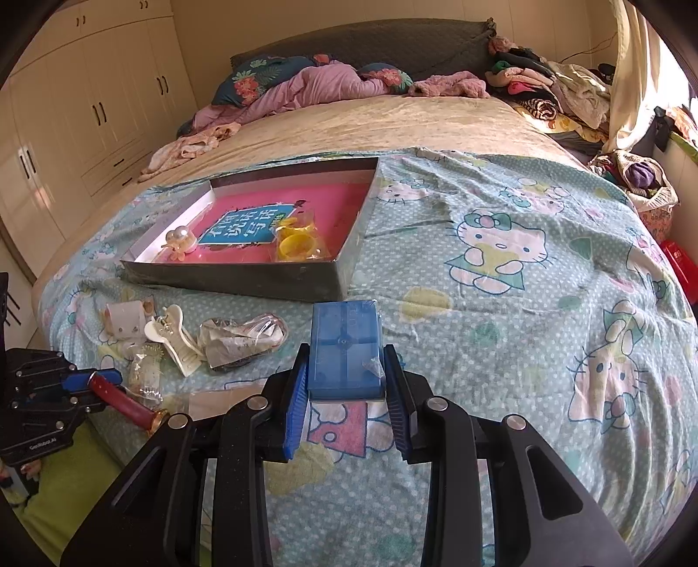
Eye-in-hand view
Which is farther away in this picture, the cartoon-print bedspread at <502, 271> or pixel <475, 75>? pixel <475, 75>
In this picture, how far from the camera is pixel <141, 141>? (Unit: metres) 1.668 metres
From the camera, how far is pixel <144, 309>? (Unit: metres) 0.228 metres
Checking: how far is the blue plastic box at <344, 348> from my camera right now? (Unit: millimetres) 104 millimetres
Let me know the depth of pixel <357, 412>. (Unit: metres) 0.150 metres
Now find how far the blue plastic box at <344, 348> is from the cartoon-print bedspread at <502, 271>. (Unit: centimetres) 16.2 centimetres
